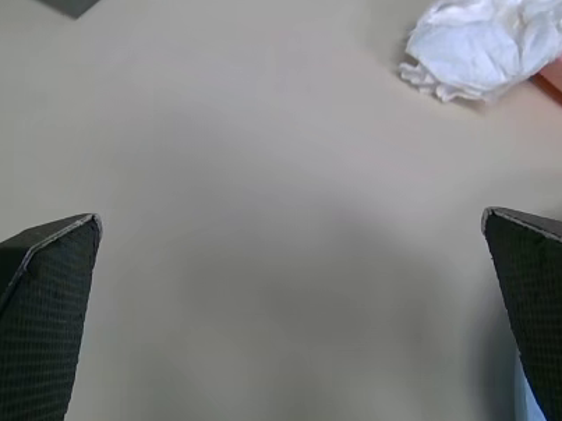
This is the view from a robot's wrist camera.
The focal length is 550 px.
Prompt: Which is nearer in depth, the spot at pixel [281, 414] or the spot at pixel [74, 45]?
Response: The spot at pixel [281, 414] is the nearer one.

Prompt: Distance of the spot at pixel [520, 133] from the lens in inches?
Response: 9.9 in, roughly.

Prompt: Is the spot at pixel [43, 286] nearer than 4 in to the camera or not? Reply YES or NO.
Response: YES

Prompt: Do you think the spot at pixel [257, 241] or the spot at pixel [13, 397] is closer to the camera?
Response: I'd say the spot at pixel [13, 397].

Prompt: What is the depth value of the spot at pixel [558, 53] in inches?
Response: I'd say 9.8 in.

